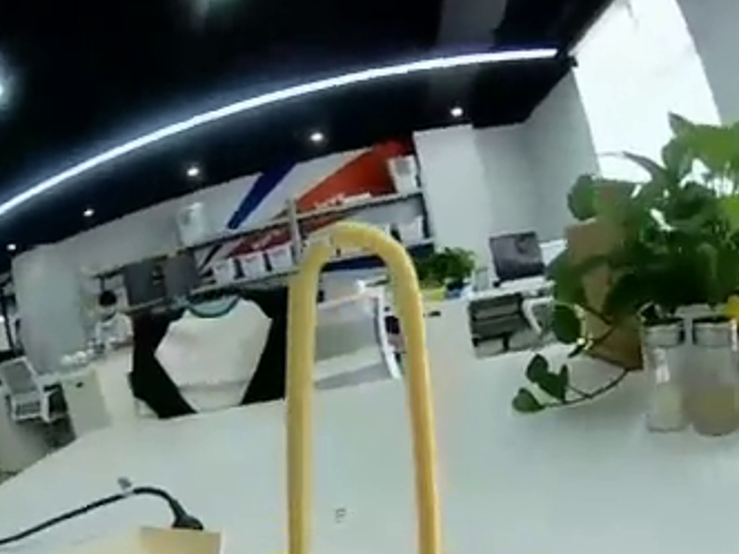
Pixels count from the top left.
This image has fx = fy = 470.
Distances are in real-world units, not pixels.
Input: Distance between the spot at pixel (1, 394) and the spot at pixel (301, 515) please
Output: 4.29 metres
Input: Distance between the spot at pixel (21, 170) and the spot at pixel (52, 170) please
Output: 0.40 metres
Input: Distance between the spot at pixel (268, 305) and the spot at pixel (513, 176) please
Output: 4.49 metres
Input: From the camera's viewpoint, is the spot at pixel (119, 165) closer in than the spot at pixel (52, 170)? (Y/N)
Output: N
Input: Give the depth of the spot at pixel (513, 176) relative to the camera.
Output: 5.05 metres
